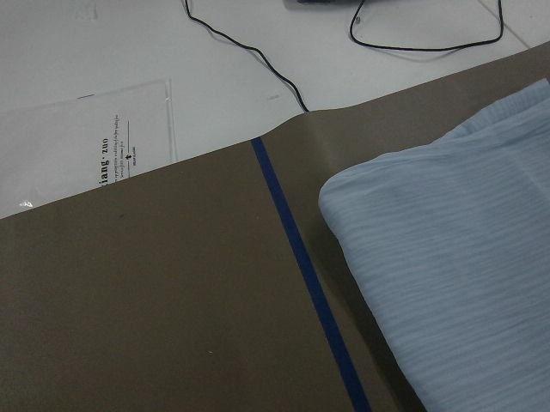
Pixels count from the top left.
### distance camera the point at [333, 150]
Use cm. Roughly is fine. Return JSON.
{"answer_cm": 36}

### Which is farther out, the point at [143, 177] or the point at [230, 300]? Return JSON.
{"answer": "point at [143, 177]"}

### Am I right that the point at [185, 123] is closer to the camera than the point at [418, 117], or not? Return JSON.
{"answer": false}

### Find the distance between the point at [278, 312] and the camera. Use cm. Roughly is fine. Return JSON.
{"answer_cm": 29}

